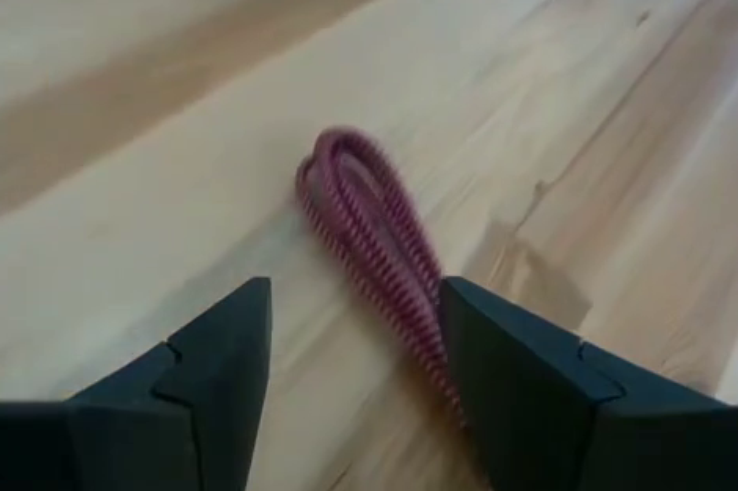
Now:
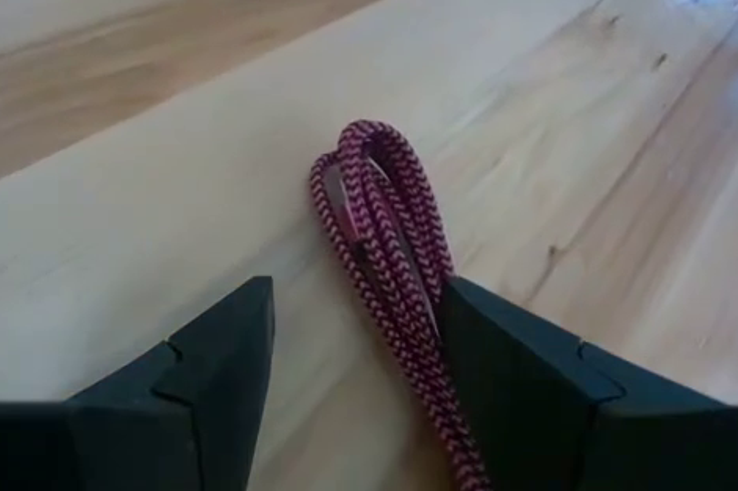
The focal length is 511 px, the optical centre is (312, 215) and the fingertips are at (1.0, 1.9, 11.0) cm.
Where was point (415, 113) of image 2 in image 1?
[408, 90]
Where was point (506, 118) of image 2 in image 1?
[493, 82]
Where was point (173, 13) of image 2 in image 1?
[197, 33]
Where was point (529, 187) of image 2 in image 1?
[517, 137]
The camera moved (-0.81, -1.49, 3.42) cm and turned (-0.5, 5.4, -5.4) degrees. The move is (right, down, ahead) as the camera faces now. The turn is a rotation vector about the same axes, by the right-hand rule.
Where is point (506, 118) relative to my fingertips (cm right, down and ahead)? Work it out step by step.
In image 1: (493, 82)
Lens distortion: small
Corrected for the turn = (493, 82) rotated by (0.5, -5.4, 5.4) degrees = (452, 96)
Disparity in x = 452 - 506 = -54 px
Pixels from centre = 452 - 312 = 140 px
Depth = (focal length * move right - pixels from centre * move ahead) / disparity = (511 * (-0.81) - 140 * 3.42) / (-54) = (-413.91 - 478.8) / (-54) = -892.71 / (-54) = 16.5 cm
Right of the camera = (x - centre x) * depth / focal length = (506 - 312) * 16.5 / 511 = 6.3 cm
Down from the camera = (y - centre y) * depth / focal length = (118 - 215) * 16.5 / 511 = -3.1 cm
From the fingertips = (right, down, depth) - fingertips = (6.3, -3.1, 16.5) - (1.0, 1.9, 11.0) = (5.3, -5.0, 5.5) cm
Between the fingers? no
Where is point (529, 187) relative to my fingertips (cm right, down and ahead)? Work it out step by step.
In image 1: (517, 137)
Lens distortion: small
Corrected for the turn = (517, 137) rotated by (0.5, -5.4, 5.4) degrees = (470, 152)
Disparity in x = 470 - 529 = -59 px
Pixels from centre = 470 - 312 = 158 px
Depth = (focal length * move right - pixels from centre * move ahead) / disparity = (511 * (-0.81) - 158 * 3.42) / (-59) = (-413.91 - 540.36) / (-59) = -954.27 / (-59) = 16.2 cm
Right of the camera = (x - centre x) * depth / focal length = (529 - 312) * 16.2 / 511 = 6.9 cm
Down from the camera = (y - centre y) * depth / focal length = (187 - 215) * 16.2 / 511 = -0.9 cm
From the fingertips = (right, down, depth) - fingertips = (6.9, -0.9, 16.2) - (1.0, 1.9, 11.0) = (5.9, -2.8, 5.2) cm
Between the fingers? no
